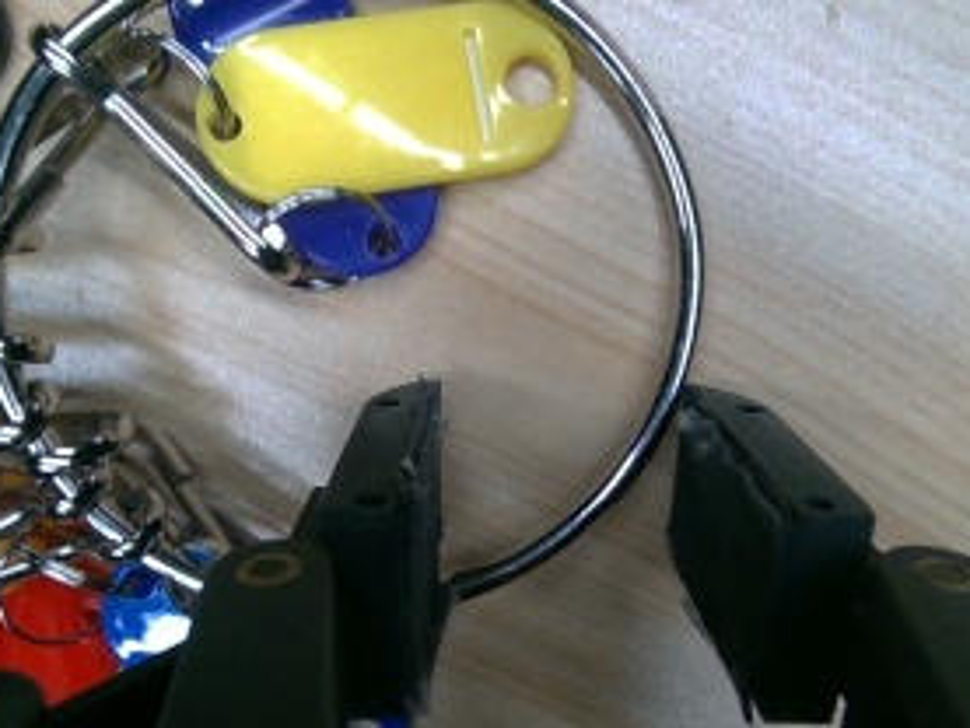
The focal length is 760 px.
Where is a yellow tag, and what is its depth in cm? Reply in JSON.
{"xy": [418, 96], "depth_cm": 9.6}
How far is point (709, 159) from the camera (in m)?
0.104
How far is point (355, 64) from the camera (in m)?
0.094
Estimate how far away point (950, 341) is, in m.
0.108
